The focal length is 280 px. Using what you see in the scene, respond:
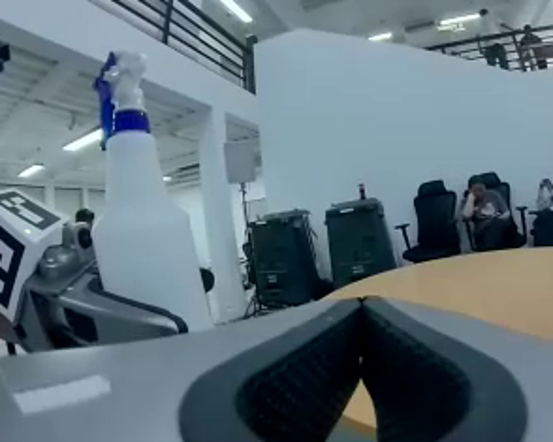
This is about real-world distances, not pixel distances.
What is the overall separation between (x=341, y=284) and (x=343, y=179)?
118.1 cm

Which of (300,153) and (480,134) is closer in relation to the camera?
(480,134)

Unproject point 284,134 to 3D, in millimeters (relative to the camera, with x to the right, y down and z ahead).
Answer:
(73, -1037, 3388)

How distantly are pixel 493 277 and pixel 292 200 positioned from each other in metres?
2.786

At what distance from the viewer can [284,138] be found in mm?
3392

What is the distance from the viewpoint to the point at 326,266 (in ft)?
10.087

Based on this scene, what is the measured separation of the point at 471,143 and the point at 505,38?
282.8cm

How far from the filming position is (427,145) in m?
2.597

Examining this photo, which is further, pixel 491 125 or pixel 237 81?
pixel 237 81

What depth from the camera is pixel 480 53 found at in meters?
3.346

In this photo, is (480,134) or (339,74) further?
(339,74)

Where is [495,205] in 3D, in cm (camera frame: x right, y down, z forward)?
(199.4, -6.6, 211.7)

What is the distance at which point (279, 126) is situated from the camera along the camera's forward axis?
134.78 inches

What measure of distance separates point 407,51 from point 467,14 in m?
4.605

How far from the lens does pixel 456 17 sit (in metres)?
4.627

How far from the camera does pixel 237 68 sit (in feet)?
12.324

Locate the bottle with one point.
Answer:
[142,226]

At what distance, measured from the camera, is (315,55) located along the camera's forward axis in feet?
10.277
